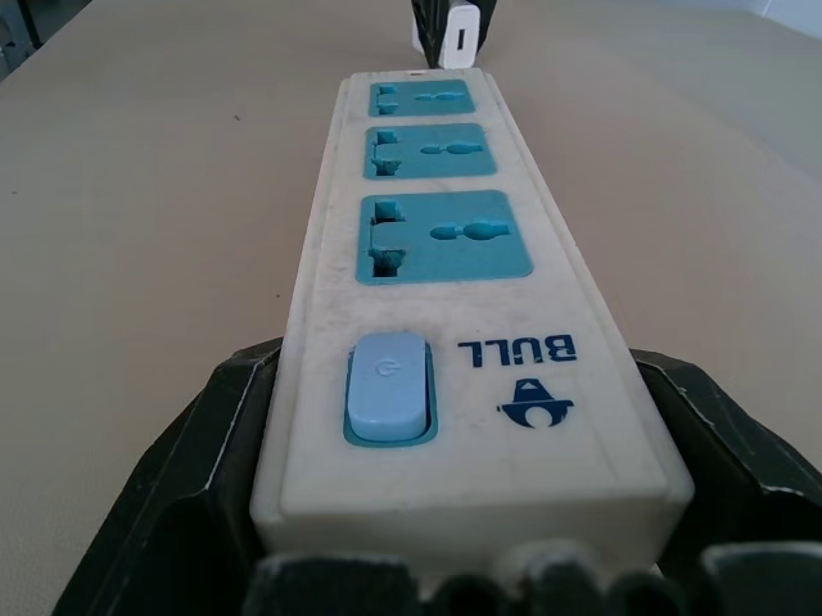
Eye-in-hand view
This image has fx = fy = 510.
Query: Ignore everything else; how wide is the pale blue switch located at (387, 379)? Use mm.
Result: 11 millimetres
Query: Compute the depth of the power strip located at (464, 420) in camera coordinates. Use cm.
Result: 7.0 centimetres
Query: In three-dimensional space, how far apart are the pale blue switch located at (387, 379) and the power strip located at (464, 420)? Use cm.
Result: 1.2 centimetres
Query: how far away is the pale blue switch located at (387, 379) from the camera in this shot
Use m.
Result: 0.071 metres
